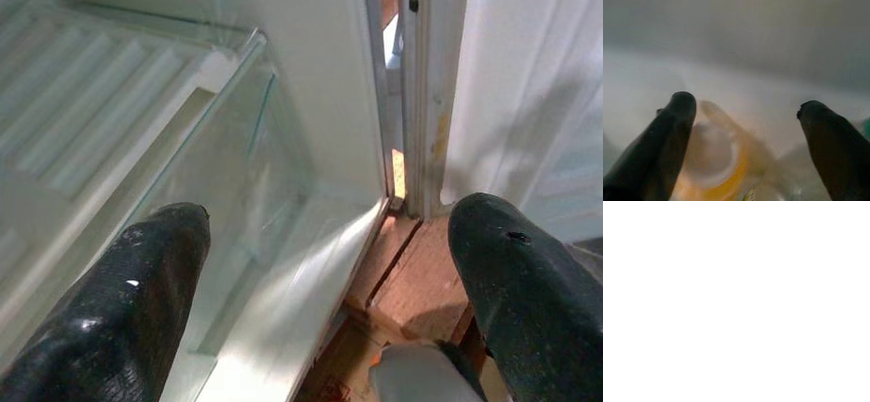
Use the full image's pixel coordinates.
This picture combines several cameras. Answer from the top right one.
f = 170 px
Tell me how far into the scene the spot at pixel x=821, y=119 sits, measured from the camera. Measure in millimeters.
76 millimeters
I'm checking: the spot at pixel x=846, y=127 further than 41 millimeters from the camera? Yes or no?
yes
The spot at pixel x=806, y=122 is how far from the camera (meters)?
0.089 meters
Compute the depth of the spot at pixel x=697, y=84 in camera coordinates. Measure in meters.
0.126 meters
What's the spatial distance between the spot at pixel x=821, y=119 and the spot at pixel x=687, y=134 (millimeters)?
63 millimeters
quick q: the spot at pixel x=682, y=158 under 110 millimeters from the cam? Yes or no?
yes
